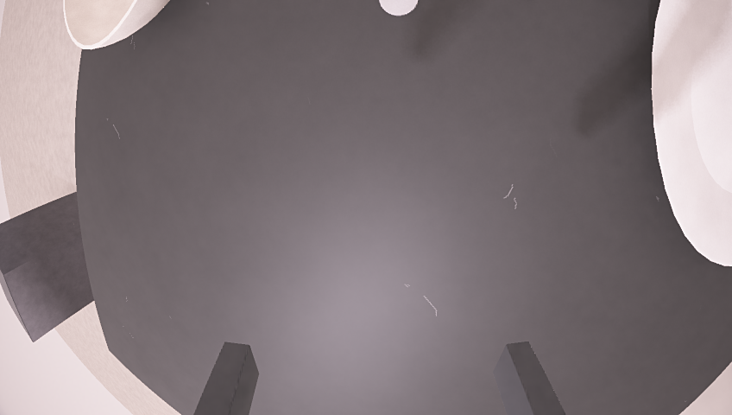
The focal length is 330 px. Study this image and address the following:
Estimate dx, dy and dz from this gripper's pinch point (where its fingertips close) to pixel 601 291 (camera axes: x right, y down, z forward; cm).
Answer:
(14.7, 0.2, 6.9)

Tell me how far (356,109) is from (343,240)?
3.26 inches

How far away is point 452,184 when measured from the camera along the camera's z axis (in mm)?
177

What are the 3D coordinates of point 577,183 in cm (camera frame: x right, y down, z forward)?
(11.8, -1.3, 15.5)

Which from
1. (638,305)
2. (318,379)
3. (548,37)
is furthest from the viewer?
(318,379)

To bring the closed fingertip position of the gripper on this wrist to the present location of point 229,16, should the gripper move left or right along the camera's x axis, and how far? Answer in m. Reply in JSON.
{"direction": "left", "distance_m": 0.096}

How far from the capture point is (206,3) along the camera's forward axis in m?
0.181

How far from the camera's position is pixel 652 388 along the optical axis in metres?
0.175

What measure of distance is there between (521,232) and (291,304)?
0.174m

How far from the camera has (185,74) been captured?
0.669 feet

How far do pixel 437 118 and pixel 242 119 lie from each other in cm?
12.5

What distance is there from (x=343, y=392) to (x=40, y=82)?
2.728 m

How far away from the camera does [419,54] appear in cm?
15.9

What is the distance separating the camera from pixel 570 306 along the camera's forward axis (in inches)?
7.00

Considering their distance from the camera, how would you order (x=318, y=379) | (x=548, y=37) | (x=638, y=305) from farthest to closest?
(x=318, y=379) → (x=638, y=305) → (x=548, y=37)

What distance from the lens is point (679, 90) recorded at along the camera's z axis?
0.360ft

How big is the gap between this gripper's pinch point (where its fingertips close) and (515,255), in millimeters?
119

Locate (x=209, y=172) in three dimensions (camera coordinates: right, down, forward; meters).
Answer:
(-0.117, -0.026, 0.225)

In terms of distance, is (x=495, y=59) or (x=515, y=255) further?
(x=515, y=255)

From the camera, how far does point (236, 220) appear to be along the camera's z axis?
0.758ft

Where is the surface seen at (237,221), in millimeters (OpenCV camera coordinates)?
(-96, 11, 231)

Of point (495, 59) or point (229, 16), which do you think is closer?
point (495, 59)

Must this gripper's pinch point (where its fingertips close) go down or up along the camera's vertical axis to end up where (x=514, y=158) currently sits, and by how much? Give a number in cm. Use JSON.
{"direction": "up", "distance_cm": 7.9}

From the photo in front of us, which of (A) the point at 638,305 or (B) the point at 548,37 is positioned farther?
(A) the point at 638,305

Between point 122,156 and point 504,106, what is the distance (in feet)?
1.069

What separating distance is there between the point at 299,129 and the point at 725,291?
0.340 metres

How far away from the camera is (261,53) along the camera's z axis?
18.3 centimetres
